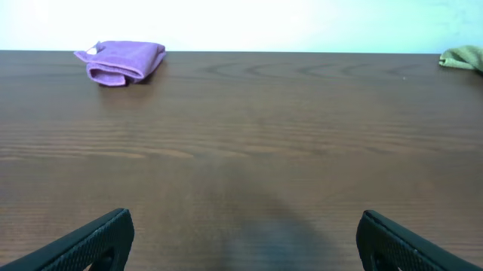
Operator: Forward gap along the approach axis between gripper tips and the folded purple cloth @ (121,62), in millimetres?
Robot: 377 millimetres.
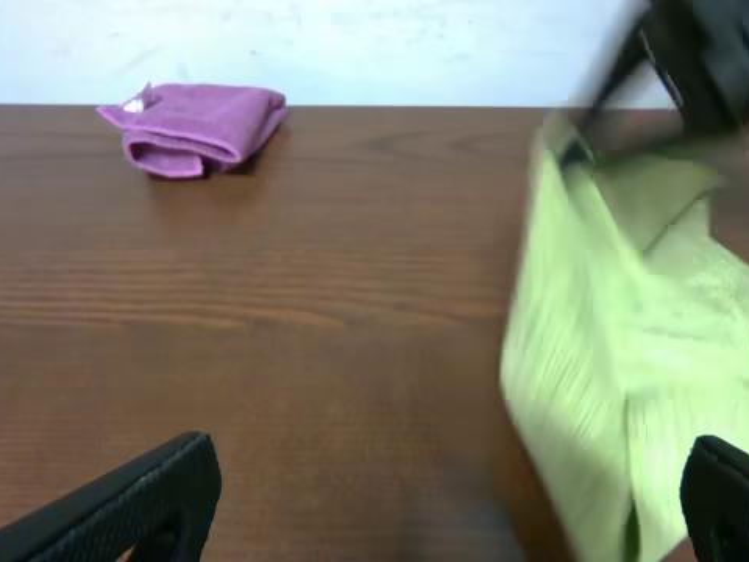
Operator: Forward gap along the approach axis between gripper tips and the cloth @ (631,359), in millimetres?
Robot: 171 millimetres.
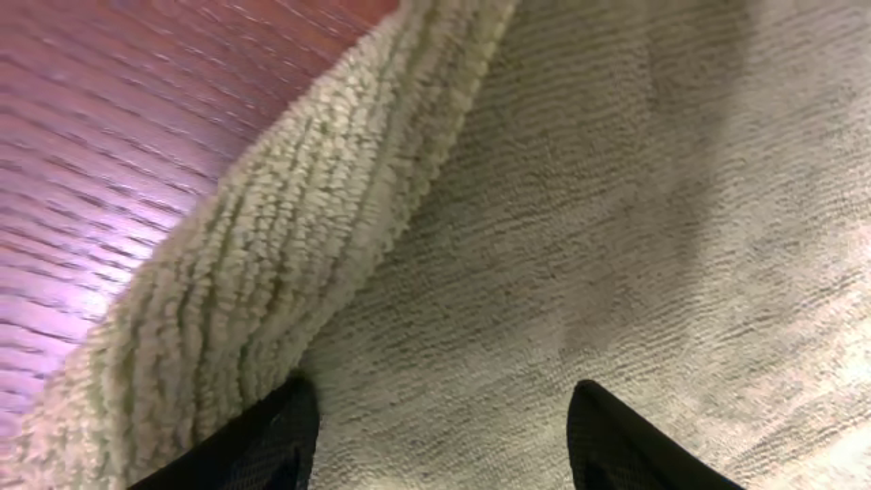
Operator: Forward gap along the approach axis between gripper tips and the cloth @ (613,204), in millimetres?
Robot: 27 millimetres.
